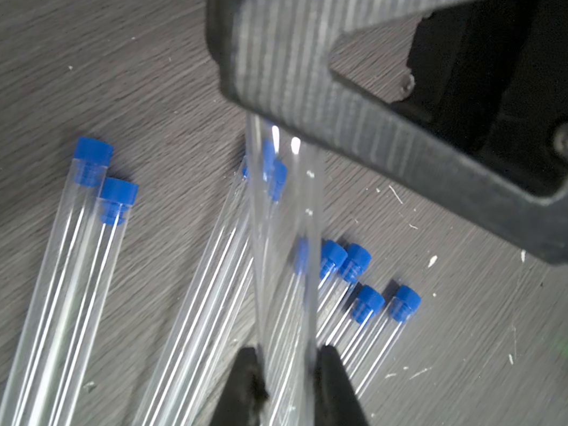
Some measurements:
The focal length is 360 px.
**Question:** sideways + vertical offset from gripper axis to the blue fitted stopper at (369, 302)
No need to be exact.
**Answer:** 6 centimeters right / 8 centimeters down

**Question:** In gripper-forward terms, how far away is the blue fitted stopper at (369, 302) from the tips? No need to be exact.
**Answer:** 10 centimeters

